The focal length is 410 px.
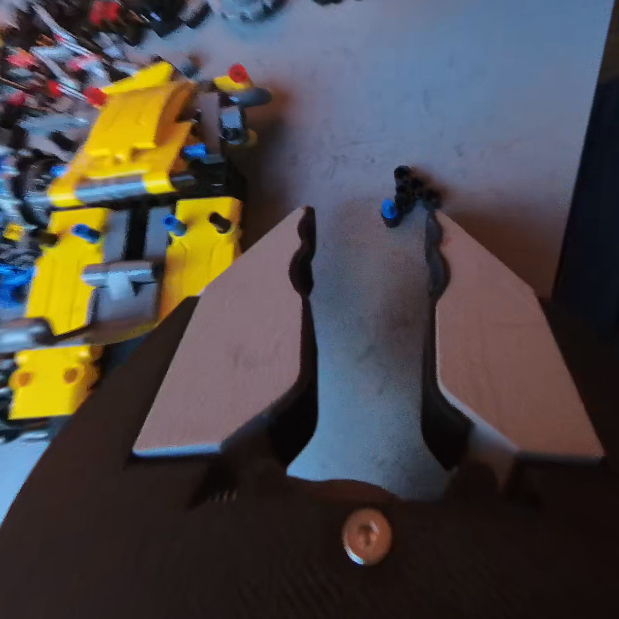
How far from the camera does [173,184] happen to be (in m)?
0.139

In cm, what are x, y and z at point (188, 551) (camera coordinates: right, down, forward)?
(-1.3, 2.8, 5.6)

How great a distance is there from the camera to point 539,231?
14.3cm

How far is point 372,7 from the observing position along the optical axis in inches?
7.34

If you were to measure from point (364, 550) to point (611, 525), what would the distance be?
1.30 inches

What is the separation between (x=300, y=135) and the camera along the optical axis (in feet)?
0.607

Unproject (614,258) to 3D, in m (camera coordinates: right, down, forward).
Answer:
(0.179, -0.029, 0.213)

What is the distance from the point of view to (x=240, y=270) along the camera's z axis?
0.104 meters

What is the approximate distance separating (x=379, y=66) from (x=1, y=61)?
0.735 feet

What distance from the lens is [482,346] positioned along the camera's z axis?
78 mm

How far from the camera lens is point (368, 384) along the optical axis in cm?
15.5

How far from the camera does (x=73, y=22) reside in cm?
24.1

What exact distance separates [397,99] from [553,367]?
0.148 m

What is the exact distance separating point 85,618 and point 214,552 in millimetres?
13

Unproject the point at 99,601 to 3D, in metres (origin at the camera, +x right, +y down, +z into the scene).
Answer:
(-0.022, 0.031, 0.054)

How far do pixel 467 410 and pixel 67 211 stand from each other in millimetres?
162

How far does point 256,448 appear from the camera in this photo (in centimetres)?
7.2
